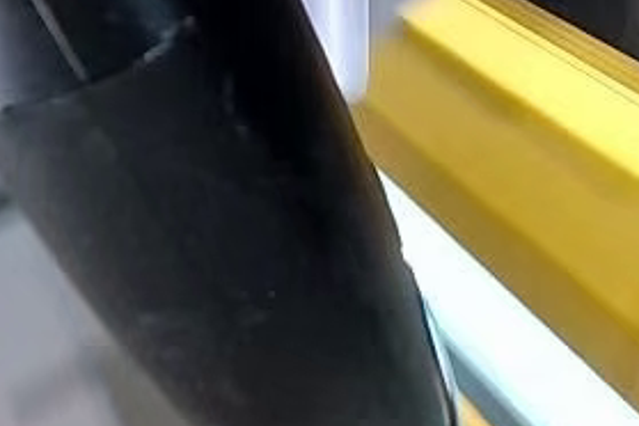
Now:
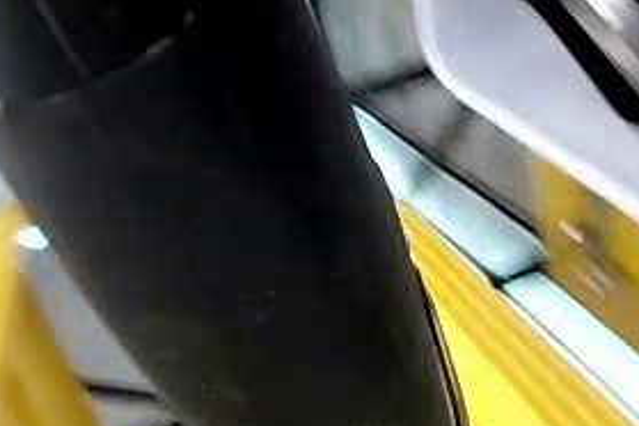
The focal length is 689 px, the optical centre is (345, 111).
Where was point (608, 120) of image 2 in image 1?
out of view
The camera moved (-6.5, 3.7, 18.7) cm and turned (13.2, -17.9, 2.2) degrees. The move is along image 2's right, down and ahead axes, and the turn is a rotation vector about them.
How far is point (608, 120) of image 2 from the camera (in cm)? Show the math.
Same point in image 1: out of view, so can't triangulate
Depth ≈ 51.6 cm
